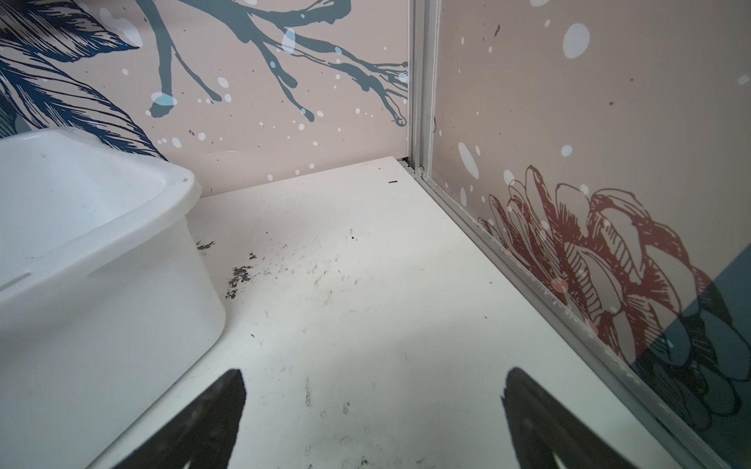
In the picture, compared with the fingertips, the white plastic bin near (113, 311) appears higher.
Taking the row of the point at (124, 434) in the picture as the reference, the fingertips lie above it.
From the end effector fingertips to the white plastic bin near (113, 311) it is 6.1 in.
